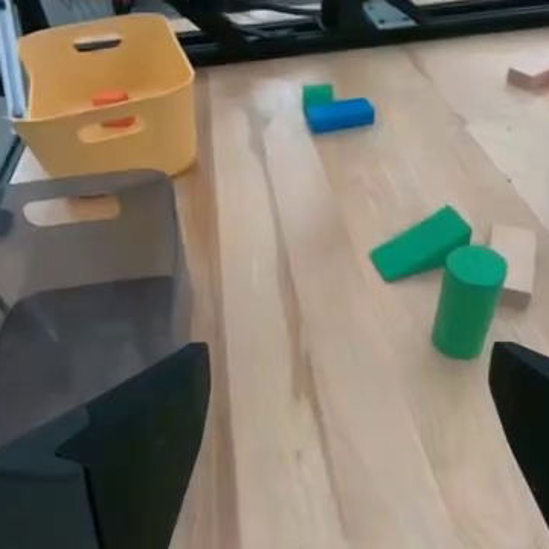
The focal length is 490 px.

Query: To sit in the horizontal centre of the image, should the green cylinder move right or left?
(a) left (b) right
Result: a
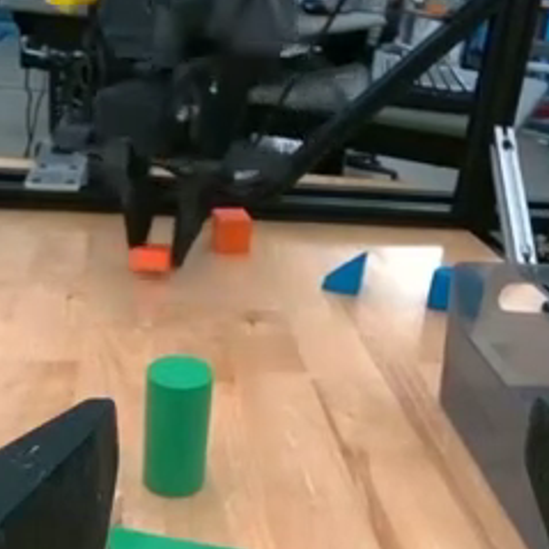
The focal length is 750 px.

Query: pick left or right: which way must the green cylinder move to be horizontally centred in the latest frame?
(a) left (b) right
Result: b
